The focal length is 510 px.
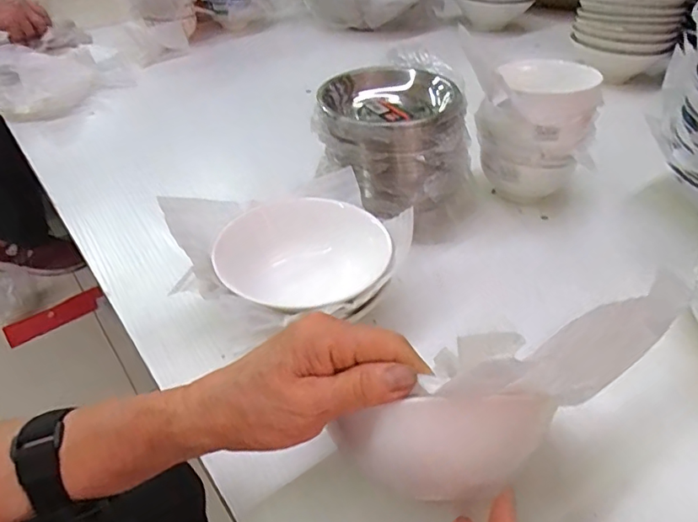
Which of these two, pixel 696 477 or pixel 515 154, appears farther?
pixel 515 154

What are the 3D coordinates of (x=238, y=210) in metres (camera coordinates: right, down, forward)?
(-0.105, -0.048, 0.487)

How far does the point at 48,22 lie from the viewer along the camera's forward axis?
1.021 meters

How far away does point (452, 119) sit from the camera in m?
0.522

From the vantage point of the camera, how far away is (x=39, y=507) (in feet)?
0.873

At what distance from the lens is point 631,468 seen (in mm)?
370

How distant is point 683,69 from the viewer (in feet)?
1.853

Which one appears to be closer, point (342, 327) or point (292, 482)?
point (342, 327)

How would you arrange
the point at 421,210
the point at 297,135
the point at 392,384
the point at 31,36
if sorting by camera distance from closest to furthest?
1. the point at 392,384
2. the point at 421,210
3. the point at 31,36
4. the point at 297,135

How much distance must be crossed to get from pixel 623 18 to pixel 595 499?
84.8 centimetres

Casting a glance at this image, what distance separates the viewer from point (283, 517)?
1.152 ft

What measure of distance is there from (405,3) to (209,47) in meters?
0.464

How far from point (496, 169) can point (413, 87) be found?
5.40 inches

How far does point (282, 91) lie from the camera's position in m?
1.221

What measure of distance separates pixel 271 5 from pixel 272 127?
12.22 inches

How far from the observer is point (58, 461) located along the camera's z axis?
0.874 feet

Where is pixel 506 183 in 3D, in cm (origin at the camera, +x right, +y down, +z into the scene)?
(18.6, -9.2, 60.4)

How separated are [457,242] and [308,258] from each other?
0.623 feet

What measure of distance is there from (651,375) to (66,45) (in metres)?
1.188

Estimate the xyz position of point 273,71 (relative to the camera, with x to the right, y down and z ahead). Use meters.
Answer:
(-0.177, -0.445, 1.200)

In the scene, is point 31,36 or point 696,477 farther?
point 31,36

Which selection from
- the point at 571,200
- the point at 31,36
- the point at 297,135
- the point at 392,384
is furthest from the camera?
the point at 297,135

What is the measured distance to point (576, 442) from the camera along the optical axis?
378mm
